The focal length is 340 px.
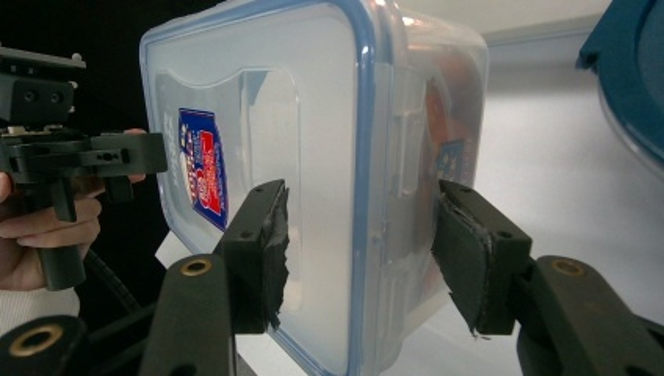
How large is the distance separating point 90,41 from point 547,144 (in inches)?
46.05

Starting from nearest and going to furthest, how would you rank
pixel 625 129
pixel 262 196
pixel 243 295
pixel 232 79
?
pixel 243 295 < pixel 262 196 < pixel 625 129 < pixel 232 79

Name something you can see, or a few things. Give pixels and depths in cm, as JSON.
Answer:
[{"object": "container", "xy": [313, 157], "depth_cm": 9.8}]

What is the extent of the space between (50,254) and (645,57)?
337 millimetres

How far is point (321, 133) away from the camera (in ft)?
0.307

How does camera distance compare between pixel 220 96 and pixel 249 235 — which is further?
pixel 220 96

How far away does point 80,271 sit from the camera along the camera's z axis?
0.247m

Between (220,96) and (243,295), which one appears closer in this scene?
(243,295)

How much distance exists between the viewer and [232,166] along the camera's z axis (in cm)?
17.3

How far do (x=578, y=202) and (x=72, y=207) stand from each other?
28.3 centimetres

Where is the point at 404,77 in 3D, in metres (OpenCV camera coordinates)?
(0.017, -0.026, 0.079)

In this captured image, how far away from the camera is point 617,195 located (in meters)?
0.163

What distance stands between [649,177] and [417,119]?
148mm

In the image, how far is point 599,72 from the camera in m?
0.126

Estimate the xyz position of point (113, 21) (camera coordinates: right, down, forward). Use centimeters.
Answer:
(-62.0, -47.4, 96.1)

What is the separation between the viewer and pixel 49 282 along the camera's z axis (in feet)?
0.777

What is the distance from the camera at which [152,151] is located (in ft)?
0.646

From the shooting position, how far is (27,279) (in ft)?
0.789
